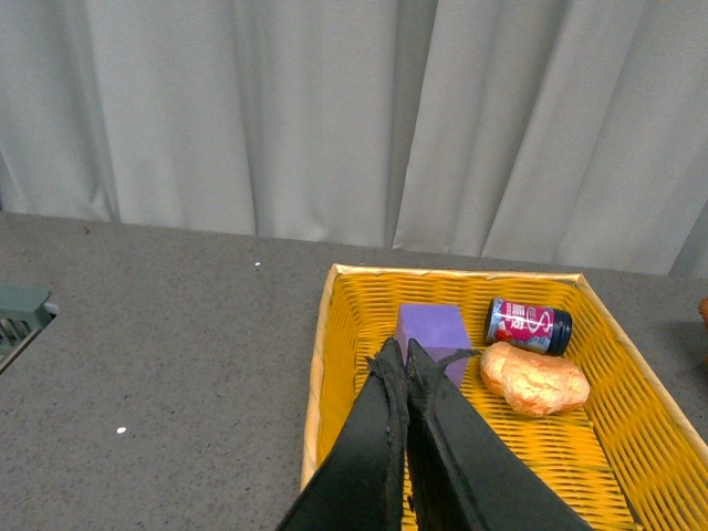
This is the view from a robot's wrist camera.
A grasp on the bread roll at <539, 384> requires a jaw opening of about 55 mm.
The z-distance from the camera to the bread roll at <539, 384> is 376 mm.
